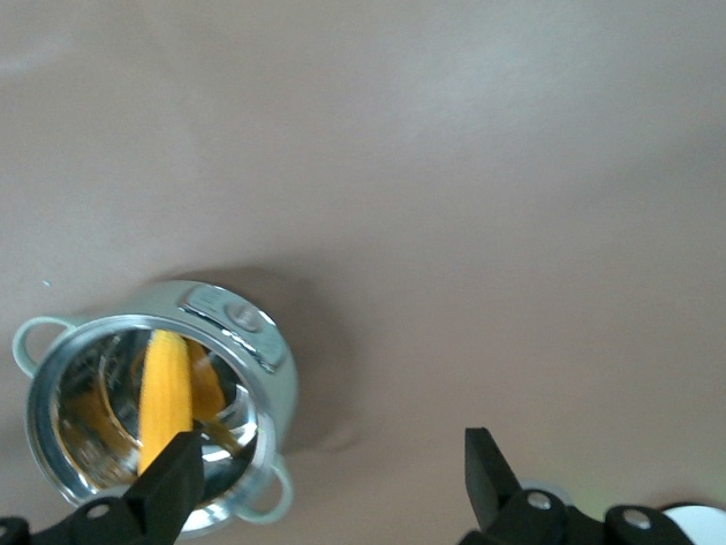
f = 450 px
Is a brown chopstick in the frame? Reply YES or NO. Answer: NO
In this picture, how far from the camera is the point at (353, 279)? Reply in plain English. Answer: Approximately 0.528 m.
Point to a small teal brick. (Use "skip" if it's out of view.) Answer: skip
